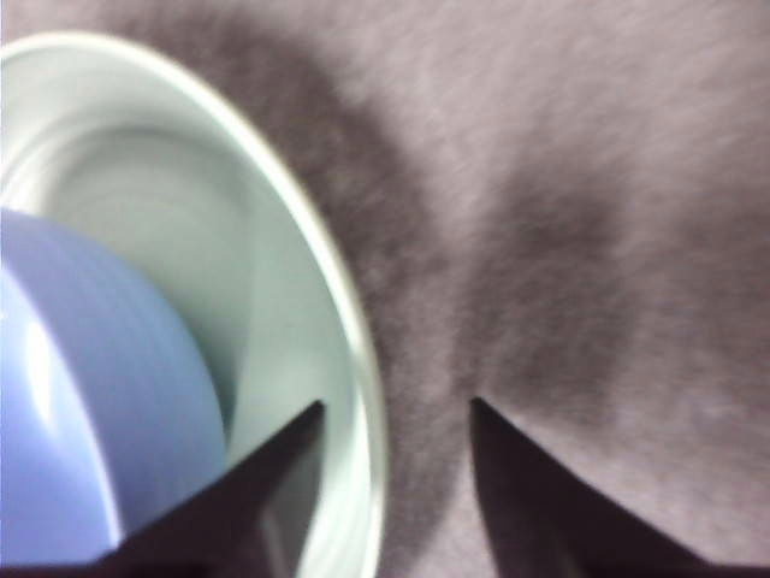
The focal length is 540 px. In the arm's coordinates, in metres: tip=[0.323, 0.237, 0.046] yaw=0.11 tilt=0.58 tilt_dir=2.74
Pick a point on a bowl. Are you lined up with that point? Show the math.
Bowl: at (113, 434)
Spot straight below the gripper: (420, 404)
Gap right in the image ≈ -0.029 m
Gap up in the image ≈ 0.006 m, ignoring height (the point only appears below the landing spot because of the viewpoint)
Image right, in the arm's axes = (cos(yaw), sin(yaw)) = (cos(0.11), sin(0.11)) = (0.994, 0.110)
Image up, in the arm's axes = (-sin(yaw), cos(yaw)) = (-0.110, 0.994)
Move = gap right × image right + gap up × image up = -0.029 × (0.994, 0.110) + 0.006 × (-0.110, 0.994) = (-0.029, 0.003) m
Goal = tip + move = (0.323, 0.237) + (-0.029, 0.003) = (0.294, 0.240) m
Distance to move = √((-0.029)² + 0.003²) = 0.029 m
Lined up (within 0.02 m)? 0.029 ≥ 0.02, so no
